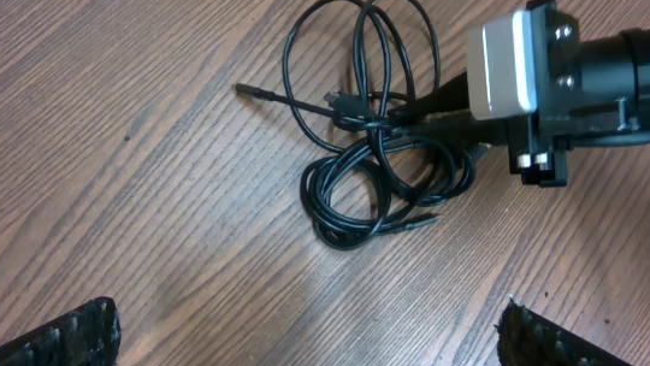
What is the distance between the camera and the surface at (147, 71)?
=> ~300 millimetres
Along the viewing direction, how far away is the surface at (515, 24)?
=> ~150 millimetres
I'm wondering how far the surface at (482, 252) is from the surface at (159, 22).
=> ~315 millimetres
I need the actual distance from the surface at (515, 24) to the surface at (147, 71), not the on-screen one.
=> ~260 millimetres
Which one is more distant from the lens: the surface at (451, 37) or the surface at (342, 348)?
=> the surface at (451, 37)
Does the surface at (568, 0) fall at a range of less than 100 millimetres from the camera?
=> no
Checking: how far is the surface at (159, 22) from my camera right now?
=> ~307 millimetres
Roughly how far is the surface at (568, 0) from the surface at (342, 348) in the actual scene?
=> ~365 millimetres
